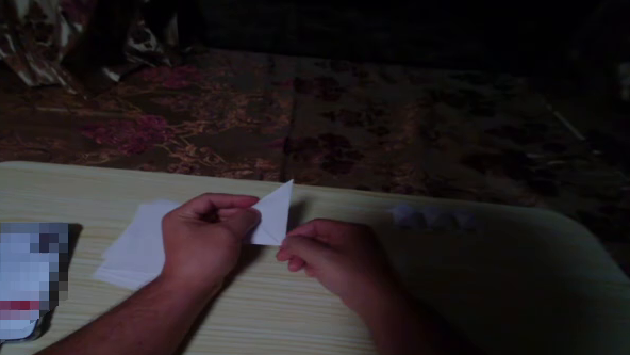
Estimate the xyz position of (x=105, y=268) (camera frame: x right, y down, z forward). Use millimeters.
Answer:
(-208, 116, 288)

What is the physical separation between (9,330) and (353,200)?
0.40 metres

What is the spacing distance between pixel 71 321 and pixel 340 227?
0.27m

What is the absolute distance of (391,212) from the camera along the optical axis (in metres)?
0.45

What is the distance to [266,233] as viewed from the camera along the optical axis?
1.031ft

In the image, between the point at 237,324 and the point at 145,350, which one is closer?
the point at 145,350

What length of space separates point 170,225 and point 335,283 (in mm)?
152

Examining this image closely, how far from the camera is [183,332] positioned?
22.9 centimetres

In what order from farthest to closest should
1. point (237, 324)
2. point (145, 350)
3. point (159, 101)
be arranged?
point (159, 101)
point (237, 324)
point (145, 350)

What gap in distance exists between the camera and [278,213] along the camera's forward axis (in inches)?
12.58

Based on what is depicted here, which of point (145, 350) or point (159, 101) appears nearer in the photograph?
point (145, 350)

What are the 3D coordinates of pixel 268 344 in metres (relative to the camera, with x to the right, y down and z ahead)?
(-0.036, 0.193, 0.264)

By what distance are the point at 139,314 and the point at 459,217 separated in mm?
403

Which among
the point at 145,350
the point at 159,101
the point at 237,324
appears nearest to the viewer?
the point at 145,350

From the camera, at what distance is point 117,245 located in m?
0.32

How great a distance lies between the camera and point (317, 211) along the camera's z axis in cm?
42.6

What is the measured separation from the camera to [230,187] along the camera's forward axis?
442mm

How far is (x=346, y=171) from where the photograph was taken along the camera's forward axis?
82.9cm

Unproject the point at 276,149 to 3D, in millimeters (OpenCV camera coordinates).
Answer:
(-97, -87, 846)

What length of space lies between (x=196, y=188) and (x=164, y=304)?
243 millimetres

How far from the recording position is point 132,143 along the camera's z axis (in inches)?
29.48

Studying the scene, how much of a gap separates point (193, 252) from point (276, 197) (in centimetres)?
10.6
